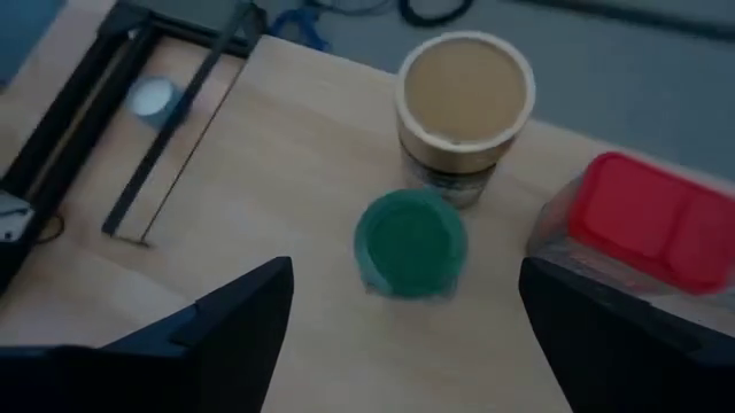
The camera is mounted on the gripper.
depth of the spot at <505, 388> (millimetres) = 224
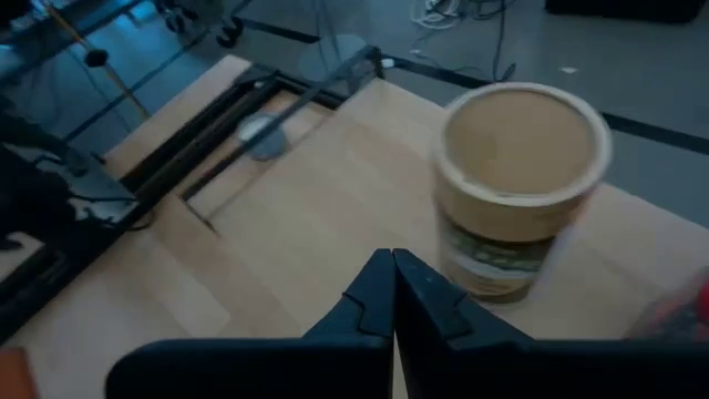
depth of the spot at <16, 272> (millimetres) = 474
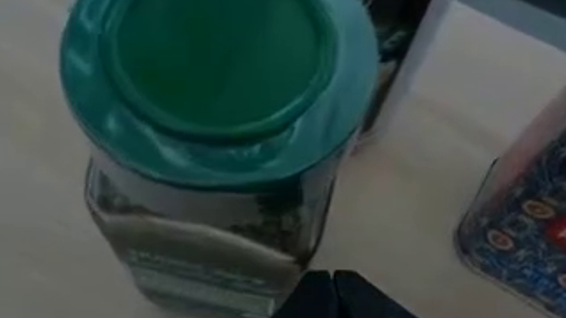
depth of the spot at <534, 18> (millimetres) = 1434
